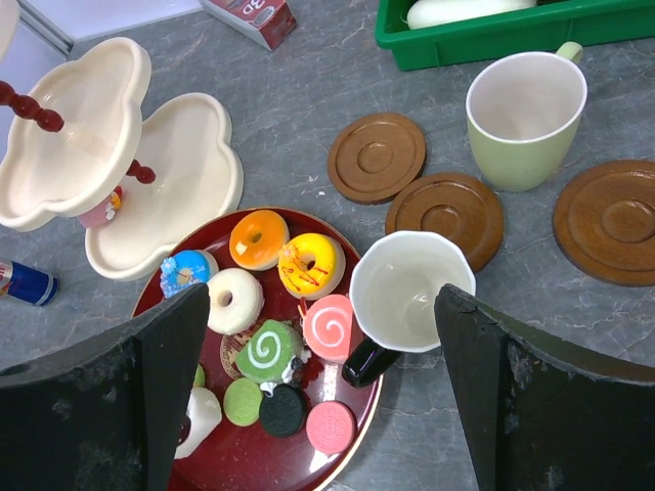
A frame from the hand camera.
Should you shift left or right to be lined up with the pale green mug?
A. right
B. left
A
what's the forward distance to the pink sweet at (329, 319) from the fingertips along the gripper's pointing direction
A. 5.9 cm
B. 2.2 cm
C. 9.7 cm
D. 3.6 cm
C
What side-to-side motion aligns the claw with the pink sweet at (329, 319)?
right by 0.6 cm
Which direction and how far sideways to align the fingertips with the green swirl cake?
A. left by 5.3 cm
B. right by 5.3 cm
A
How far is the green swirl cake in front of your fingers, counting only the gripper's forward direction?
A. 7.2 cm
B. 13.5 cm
A
